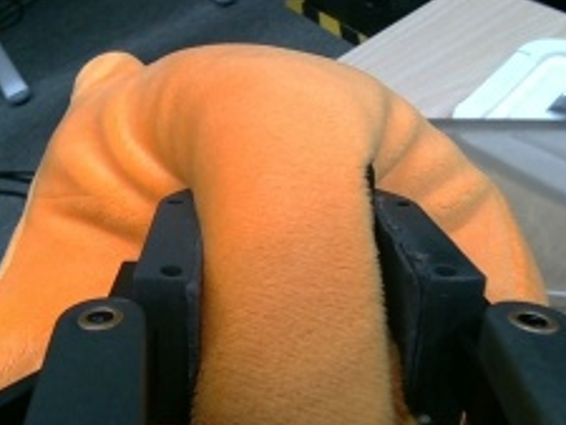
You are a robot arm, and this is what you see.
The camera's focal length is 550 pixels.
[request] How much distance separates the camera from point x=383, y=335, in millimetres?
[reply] 83 millimetres
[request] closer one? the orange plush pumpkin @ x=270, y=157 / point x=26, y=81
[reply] the orange plush pumpkin @ x=270, y=157
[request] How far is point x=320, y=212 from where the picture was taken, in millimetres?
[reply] 89 millimetres
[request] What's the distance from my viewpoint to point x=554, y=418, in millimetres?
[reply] 57 millimetres
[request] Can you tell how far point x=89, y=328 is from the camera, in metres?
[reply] 0.066 metres
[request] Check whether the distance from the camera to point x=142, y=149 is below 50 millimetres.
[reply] no
